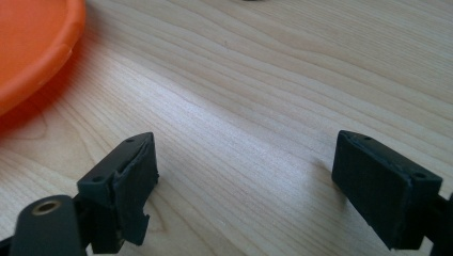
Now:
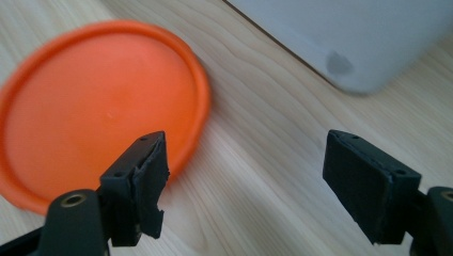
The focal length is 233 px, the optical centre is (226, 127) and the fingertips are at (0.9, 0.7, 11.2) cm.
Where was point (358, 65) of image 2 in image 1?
out of view
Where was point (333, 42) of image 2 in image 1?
out of view
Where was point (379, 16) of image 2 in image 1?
out of view
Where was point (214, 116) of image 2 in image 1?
[96, 40]
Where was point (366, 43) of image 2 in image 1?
out of view
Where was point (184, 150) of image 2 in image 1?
[42, 61]
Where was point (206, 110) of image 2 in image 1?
[80, 16]
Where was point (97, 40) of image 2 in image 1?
out of view
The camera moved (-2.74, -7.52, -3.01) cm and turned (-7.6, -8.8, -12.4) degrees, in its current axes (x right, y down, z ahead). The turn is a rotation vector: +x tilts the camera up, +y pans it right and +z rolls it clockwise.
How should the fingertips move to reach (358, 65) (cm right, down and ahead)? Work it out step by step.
In image 1: out of view, so can't triangulate
Depth: about 14.8 cm
Right of the camera = (x - centre x) * depth / focal length = (358 - 226) * 14.8 / 233 = 8.4 cm
Down from the camera = (y - centre y) * depth / focal length = (65 - 127) * 14.8 / 233 = -3.9 cm
Offset = (right, down, depth) - fingertips = (8.4, -3.9, 14.8) - (0.9, 0.7, 11.2) = (7.5, -4.6, 3.6) cm
Between the fingers? no
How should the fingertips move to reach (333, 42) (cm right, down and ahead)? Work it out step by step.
In image 1: out of view, so can't triangulate
Depth: about 14.7 cm
Right of the camera: about 6.9 cm
Down from the camera: about -5.5 cm
Offset = (right, down, depth) - fingertips = (6.9, -5.5, 14.7) - (0.9, 0.7, 11.2) = (6.0, -6.2, 3.5) cm
Between the fingers? no
